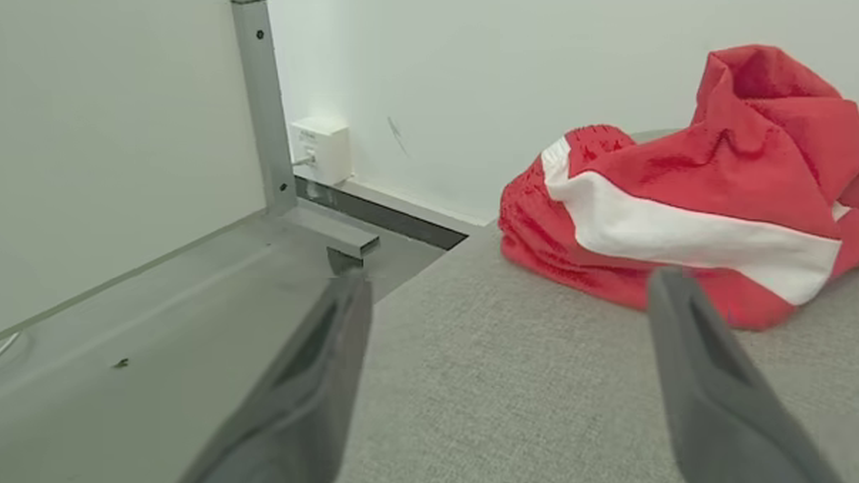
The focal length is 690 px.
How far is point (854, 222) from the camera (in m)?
0.348
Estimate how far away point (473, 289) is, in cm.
37.9
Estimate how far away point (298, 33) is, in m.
0.999
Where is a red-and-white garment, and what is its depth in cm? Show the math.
Pixel: (728, 171)
Opposite edges: (662, 136), (774, 326)
Apparent size = √((774 − 662)² + (326 − 136)²) = 221 px
True size ≈ 10.4 cm
Distance from the camera = focal length × true size ÷ apparent size = 690 × 10.4 ÷ 221 = 32.5 cm
